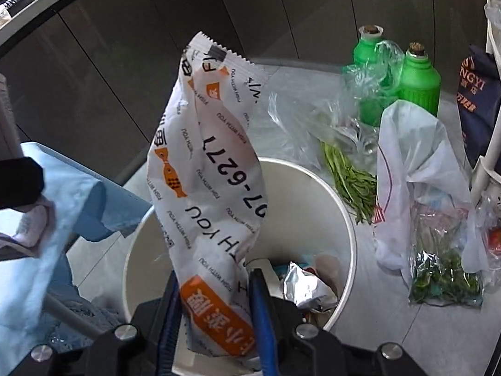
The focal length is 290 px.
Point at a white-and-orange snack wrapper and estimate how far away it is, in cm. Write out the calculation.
Pixel: (208, 176)
Edge pixels: (152, 200), (266, 198)
Apparent size = sqrt((266 - 152)**2 + (200 - 198)**2) = 114 px
Physical size ~ 4.9 cm
Distance from the camera = focal length * physical size / apparent size = 290 * 4.9 / 114 = 12.5 cm
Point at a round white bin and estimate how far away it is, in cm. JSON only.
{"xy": [349, 232], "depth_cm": 18.0}
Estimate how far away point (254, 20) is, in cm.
107.9
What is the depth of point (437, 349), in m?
0.424
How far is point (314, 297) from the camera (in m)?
0.301
